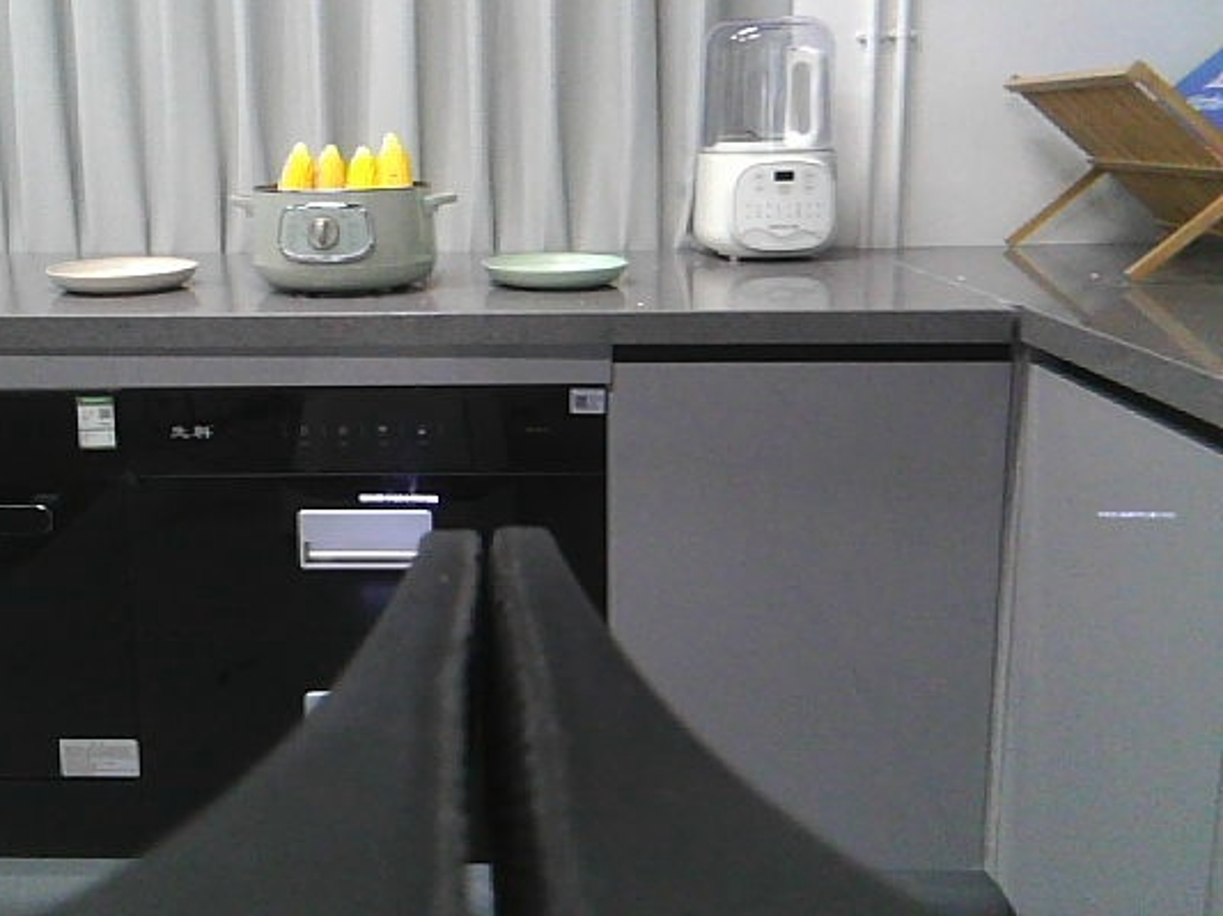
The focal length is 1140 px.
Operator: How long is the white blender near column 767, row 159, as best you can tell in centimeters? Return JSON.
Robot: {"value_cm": 36}
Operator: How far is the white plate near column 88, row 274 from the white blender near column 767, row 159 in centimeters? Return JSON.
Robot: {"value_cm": 99}
